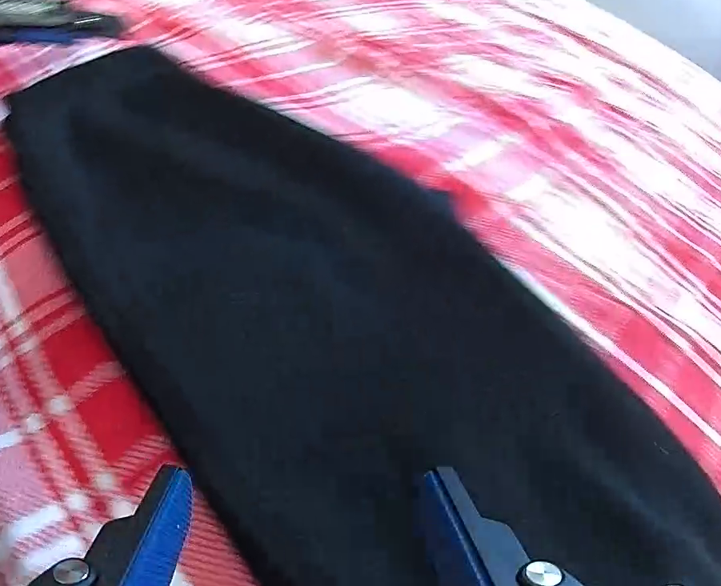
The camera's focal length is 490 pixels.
<question>What depth does the camera see pixel [169, 58] at?</question>
<answer>Around 30.5cm.</answer>
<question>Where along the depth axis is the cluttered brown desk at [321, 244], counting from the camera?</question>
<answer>No cluttered brown desk in view.</answer>
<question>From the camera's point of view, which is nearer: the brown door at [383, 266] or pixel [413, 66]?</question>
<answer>No brown door visible.</answer>
<question>How far away does pixel [569, 437] sit from the point where this was shot?</question>
<answer>Around 16.9cm.</answer>
